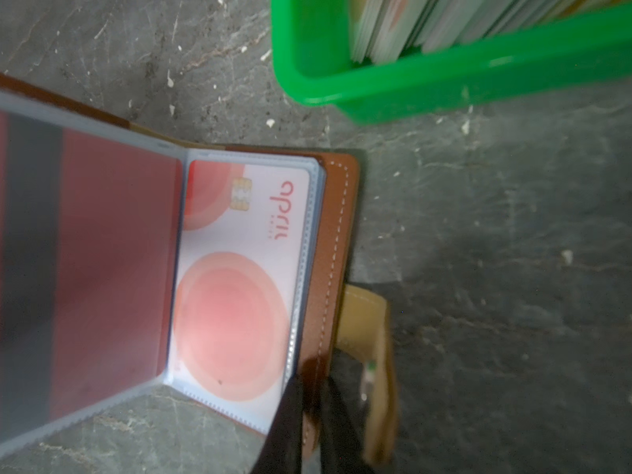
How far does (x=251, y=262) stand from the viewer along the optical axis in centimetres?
9.6

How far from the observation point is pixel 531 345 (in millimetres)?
77

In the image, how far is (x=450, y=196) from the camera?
0.276 ft

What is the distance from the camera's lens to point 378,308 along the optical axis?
90 mm

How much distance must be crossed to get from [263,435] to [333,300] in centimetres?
6.2

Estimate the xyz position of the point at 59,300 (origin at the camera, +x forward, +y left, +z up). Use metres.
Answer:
(0.075, 0.074, -0.017)

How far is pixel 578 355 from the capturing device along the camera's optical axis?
0.073 metres

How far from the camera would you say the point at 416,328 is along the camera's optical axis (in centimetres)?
8.7

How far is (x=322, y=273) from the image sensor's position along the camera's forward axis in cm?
9.0

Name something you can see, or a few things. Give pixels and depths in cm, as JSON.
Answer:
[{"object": "pale card", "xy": [236, 295], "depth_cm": 9.9}, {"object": "red striped card", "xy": [71, 267], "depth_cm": 7.6}]

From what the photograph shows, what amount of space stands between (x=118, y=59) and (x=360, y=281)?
0.165 metres

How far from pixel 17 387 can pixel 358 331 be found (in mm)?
101

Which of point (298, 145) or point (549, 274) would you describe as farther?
point (298, 145)

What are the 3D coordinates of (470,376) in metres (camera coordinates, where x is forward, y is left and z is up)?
(0.082, -0.047, -0.040)

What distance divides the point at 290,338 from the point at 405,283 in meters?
0.043

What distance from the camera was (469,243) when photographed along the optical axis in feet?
0.270

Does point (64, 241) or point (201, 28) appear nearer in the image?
point (64, 241)

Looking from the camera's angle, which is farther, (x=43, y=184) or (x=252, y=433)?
(x=252, y=433)
